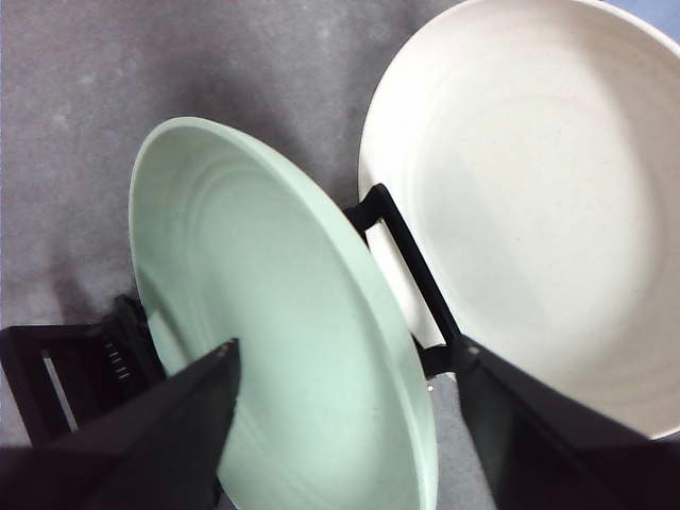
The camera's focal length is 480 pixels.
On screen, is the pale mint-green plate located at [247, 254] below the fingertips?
no
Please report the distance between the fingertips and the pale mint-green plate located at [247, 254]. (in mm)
roughly 95 millimetres
